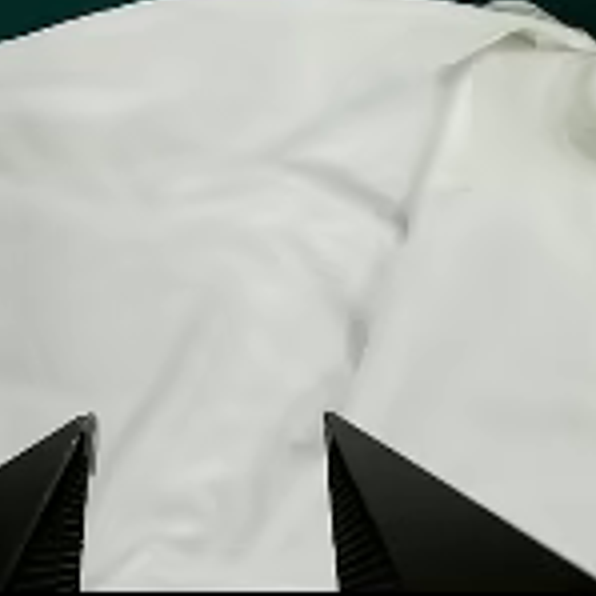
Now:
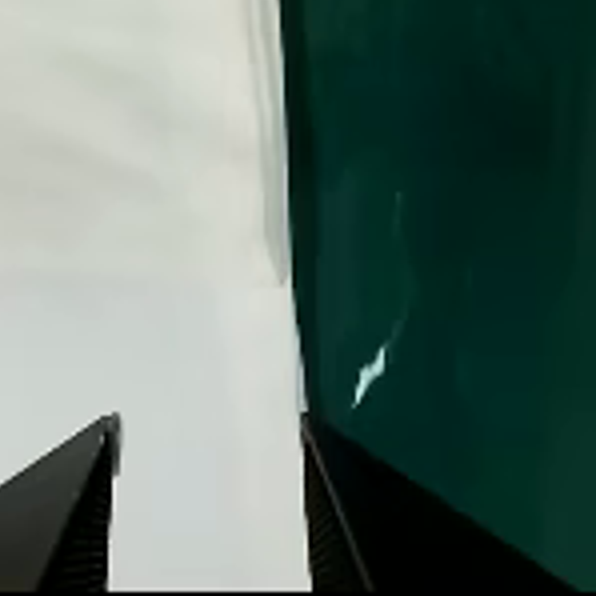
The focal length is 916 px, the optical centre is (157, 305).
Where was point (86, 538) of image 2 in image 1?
on the gripper
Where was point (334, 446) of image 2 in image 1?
on the gripper
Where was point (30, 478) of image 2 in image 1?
on the gripper
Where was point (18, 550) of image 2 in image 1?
on the gripper
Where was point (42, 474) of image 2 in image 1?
on the gripper
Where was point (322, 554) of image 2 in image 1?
on the gripper
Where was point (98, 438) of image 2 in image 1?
on the gripper
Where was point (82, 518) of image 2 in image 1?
on the gripper
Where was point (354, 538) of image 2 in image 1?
on the gripper
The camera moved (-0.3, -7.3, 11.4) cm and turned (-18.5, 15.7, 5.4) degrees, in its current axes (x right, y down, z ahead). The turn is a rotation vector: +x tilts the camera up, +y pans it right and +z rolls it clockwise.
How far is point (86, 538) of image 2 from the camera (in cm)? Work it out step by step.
Same point in image 1: it moves with the camera, so can't triangulate
Estimated depth ≈ 14.1 cm
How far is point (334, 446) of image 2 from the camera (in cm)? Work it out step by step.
Same point in image 1: it moves with the camera, so can't triangulate
Estimated depth ≈ 14.8 cm
